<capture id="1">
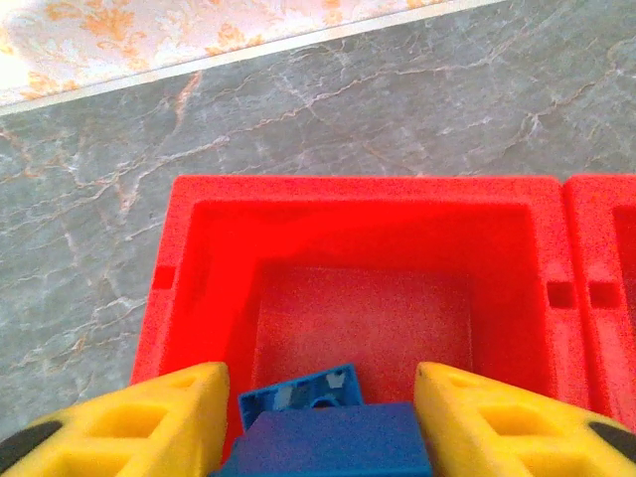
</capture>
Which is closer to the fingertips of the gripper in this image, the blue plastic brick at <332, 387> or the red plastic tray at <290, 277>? the blue plastic brick
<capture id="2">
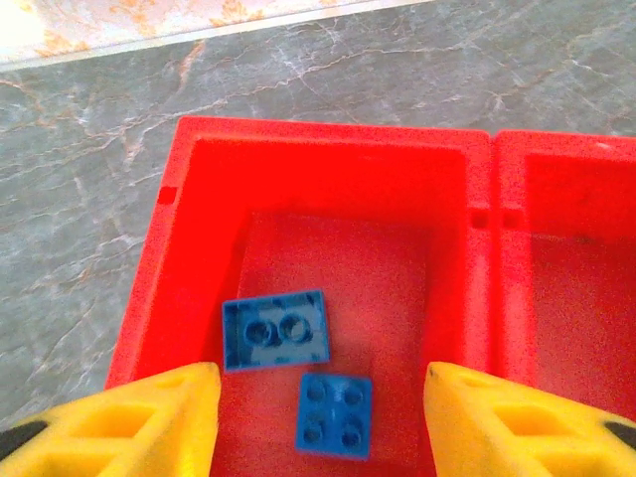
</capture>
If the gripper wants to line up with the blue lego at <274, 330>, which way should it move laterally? left
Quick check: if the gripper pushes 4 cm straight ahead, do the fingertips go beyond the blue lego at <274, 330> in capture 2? no
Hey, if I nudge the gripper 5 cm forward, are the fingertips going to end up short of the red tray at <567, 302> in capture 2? yes
